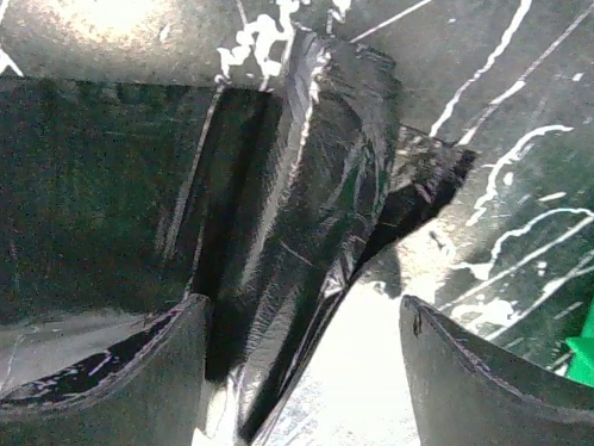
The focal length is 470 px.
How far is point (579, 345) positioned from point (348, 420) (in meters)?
0.086

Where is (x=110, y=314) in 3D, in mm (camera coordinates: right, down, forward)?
(-62, 30, 155)

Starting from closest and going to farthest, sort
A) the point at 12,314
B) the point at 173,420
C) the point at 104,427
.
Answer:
the point at 104,427, the point at 173,420, the point at 12,314

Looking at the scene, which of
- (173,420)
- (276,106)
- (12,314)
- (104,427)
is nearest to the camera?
(104,427)

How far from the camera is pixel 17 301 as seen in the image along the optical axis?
0.149 m

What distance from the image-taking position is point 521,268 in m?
0.153

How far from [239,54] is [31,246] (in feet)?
0.279

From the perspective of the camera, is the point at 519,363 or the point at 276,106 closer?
the point at 519,363

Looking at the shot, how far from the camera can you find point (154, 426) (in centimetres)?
9.4

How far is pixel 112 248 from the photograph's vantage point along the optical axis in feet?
0.478

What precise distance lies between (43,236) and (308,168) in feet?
0.278

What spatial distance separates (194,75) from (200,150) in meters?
0.020

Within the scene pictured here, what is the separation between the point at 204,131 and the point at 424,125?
0.063 m

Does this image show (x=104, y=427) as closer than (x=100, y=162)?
Yes

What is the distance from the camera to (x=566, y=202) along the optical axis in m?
0.145

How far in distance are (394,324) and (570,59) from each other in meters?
0.097

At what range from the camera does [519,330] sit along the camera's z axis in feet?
0.531

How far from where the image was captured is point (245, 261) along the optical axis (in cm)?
13.5

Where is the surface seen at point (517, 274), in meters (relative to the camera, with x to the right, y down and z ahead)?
(0.074, 0.017, 0.154)

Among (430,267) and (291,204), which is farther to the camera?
(430,267)

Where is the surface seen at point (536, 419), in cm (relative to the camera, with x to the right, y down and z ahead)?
(3.2, 2.6, 5.9)

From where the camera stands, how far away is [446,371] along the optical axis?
9.7cm

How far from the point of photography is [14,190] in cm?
13.7
